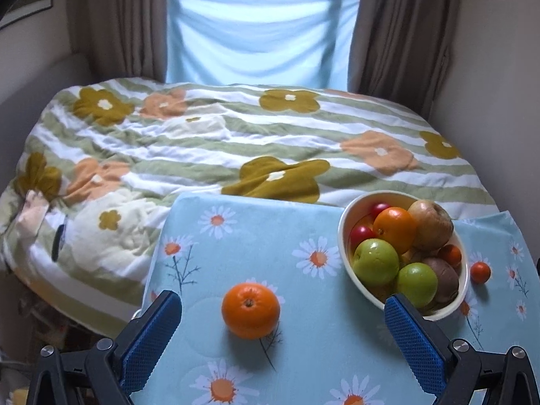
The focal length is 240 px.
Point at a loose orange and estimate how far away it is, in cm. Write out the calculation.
Pixel: (250, 310)
Edge pixels: (221, 311), (280, 311)
Size in pixels = 280 - 221 = 59 px
Real size ≈ 5.6 cm
Depth = focal length * real size / size in pixels = 240 * 5.6 / 59 = 22.8 cm
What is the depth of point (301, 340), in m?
0.233
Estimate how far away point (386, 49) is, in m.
1.008
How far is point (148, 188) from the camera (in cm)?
61.9
